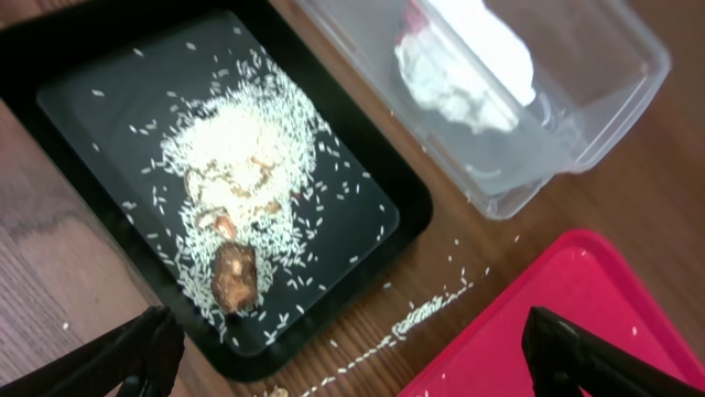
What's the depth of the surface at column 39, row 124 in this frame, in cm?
~23.7 cm

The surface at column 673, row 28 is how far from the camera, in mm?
~517 mm

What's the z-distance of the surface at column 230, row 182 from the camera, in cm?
~26.6 cm

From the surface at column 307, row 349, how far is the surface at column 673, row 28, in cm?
~66.8 cm

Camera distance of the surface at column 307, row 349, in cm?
~25.5 cm

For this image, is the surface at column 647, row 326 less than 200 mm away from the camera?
No

